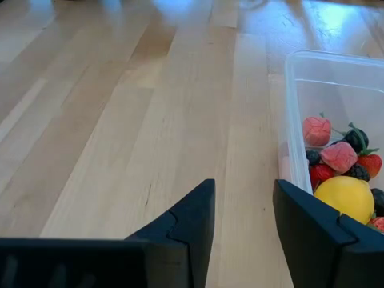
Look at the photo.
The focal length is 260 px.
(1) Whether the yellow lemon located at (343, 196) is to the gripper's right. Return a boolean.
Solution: true
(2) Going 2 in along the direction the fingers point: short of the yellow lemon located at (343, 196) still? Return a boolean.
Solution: true
